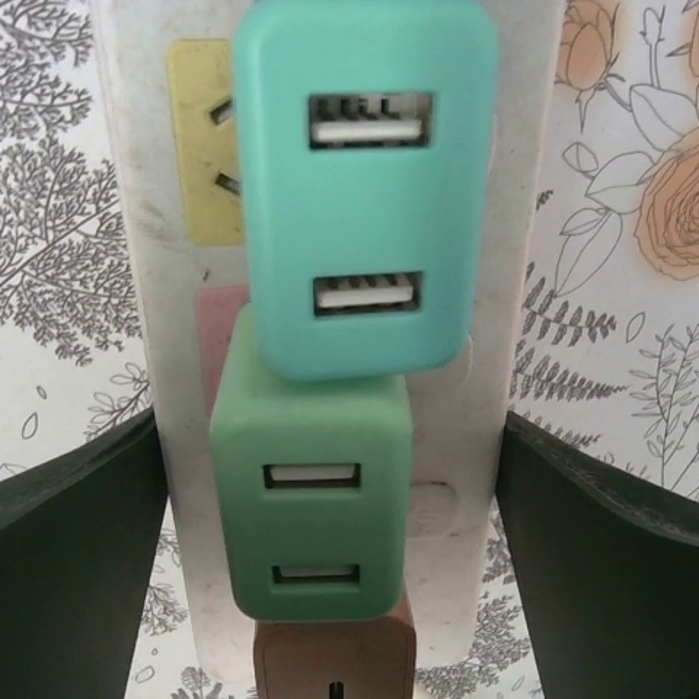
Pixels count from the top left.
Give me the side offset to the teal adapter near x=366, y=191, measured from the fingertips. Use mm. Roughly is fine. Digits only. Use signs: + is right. +5
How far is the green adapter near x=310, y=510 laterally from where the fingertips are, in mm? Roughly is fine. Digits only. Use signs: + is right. -2
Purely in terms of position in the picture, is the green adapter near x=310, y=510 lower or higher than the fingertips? lower
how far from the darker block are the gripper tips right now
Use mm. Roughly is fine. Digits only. 60
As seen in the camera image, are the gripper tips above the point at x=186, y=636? yes
